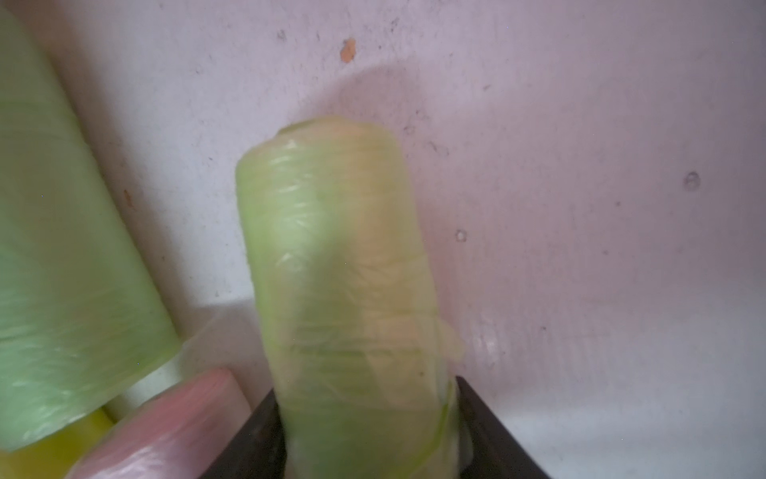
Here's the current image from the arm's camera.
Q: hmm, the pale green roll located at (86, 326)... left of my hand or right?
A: left
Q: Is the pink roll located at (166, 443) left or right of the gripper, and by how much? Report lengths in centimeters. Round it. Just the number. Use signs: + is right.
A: -6
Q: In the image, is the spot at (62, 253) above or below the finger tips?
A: above
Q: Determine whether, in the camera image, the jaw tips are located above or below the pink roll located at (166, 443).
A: above
